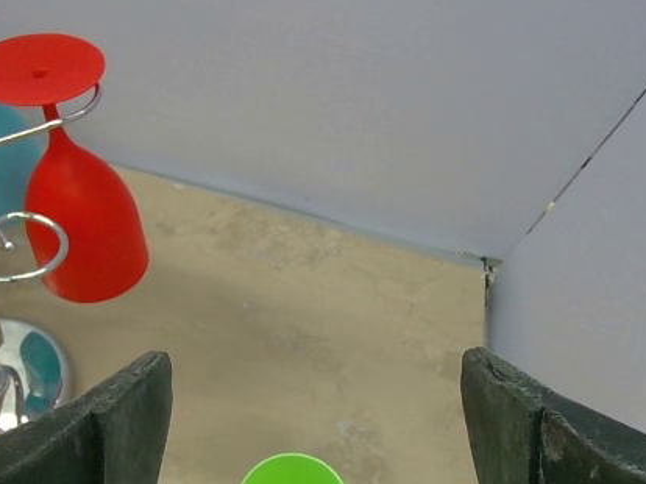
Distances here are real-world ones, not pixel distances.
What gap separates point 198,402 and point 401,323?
25.5 cm

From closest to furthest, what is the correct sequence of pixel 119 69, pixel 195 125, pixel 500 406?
pixel 500 406 → pixel 119 69 → pixel 195 125

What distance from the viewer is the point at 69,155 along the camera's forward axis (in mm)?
399

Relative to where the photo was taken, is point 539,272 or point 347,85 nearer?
point 347,85

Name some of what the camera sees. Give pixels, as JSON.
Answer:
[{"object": "silver wire wine glass rack", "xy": [2, 363]}, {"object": "red glass", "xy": [85, 222]}]

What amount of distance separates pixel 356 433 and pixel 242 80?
0.394 metres

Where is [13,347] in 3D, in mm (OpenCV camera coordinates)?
(-300, 102, 581)

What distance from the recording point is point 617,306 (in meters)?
0.552

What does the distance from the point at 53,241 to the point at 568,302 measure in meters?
0.497

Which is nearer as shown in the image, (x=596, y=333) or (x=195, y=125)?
(x=596, y=333)

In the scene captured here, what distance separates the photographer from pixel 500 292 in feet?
2.654

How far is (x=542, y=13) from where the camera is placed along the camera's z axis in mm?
572

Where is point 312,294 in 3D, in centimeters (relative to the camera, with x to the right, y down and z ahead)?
(-1.2, 6.2, 72.1)

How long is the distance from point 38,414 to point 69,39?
346 mm

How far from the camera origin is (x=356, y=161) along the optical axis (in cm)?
74.0

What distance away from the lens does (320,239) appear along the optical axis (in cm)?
77.2

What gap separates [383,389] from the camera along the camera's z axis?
26.25 inches

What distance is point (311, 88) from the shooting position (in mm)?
669
